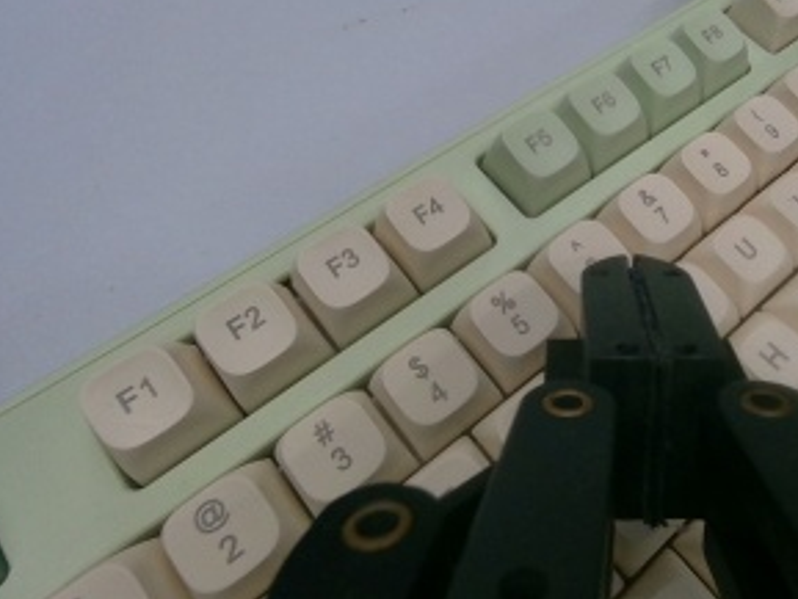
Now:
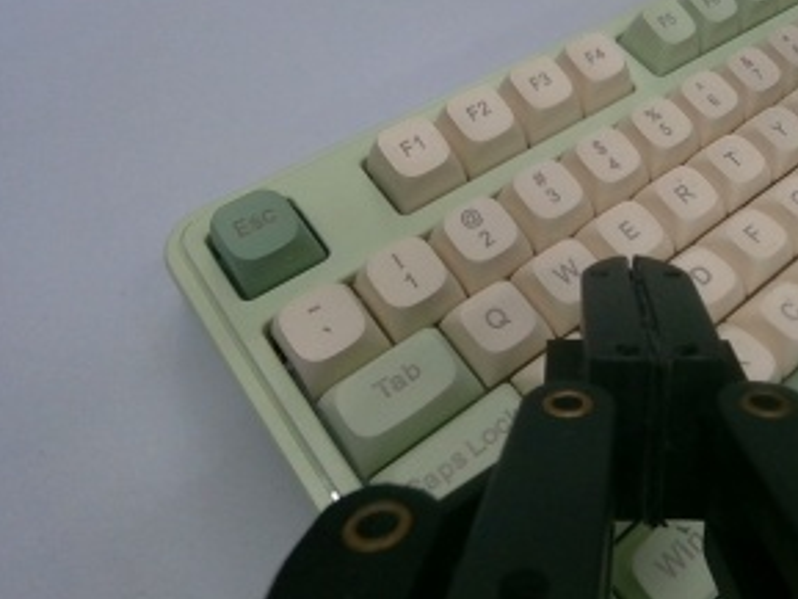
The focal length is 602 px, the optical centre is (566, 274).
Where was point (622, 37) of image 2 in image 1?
[484, 160]
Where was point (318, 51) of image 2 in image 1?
[129, 162]
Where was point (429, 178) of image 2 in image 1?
[163, 440]
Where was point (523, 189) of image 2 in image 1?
[295, 453]
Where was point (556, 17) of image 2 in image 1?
[439, 94]
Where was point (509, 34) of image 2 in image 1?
[376, 122]
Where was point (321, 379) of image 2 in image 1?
out of view
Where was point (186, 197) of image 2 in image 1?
out of view
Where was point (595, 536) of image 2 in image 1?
on the gripper
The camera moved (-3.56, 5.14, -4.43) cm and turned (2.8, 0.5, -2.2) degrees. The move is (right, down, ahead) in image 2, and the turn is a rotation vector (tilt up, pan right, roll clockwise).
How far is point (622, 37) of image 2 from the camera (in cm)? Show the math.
In image 1: (484, 160)
Lens distortion: small
With the camera's turn undone = (484, 160) rotated by (-2.8, -0.5, 2.2) degrees = (483, 187)
Shift in y = 187 − 37 = 150 px
Pixels from centre = 187 − 274 = -87 px
Depth = (focal length × move down − pixels from centre × move ahead) ÷ shift = (602 × 5.14 − (-87) × (-4.43)) ÷ 150 = (3094.28 − 385.41) ÷ 150 = 2708.87 ÷ 150 = 18.1 cm
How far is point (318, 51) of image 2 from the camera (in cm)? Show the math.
In image 1: (129, 162)
Lens distortion: small
With the camera's turn undone = (129, 162) rotated by (-2.8, -0.5, 2.2) degrees = (129, 175)
Shift in x = 129 − 318 = -189 px
Pixels from centre = 129 − 566 = -437 px
Depth = (focal length × move right − pixels from centre × move ahead) ÷ shift = (602 × (-3.56) − (-437) × (-4.43)) ÷ (-189) = (-2143.12 − 1935.91) ÷ (-189) = -4079.03 ÷ (-189) = 21.6 cm
